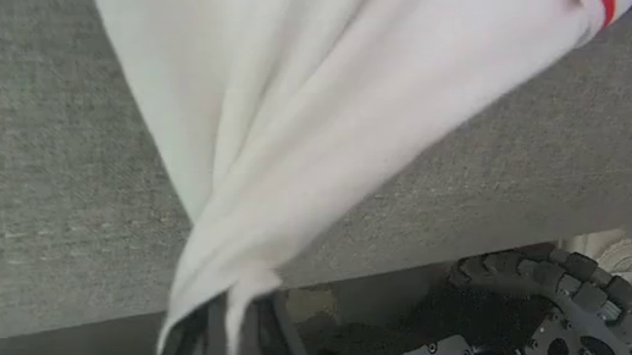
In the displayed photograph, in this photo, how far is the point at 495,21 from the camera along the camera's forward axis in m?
0.145

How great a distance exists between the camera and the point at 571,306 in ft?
1.522

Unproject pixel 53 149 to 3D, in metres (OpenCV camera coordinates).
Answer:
(-0.054, -0.006, 0.120)

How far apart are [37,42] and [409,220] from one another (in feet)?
0.410

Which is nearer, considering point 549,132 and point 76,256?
point 76,256

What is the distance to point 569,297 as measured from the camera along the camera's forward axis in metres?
0.464

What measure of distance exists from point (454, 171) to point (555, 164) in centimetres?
4.8

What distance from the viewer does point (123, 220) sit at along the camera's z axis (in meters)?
0.137

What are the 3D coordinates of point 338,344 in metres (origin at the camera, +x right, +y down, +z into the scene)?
(0.016, 0.121, 0.427)

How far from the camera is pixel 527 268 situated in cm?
47.6

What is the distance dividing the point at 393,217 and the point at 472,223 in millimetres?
43

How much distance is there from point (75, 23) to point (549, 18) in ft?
0.357

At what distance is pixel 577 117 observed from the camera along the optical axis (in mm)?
205

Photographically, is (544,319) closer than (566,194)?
No

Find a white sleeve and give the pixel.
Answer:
[308, 25]

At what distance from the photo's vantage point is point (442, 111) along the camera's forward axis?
137mm

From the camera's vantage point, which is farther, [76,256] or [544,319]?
[544,319]

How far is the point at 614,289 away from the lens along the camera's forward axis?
469 millimetres
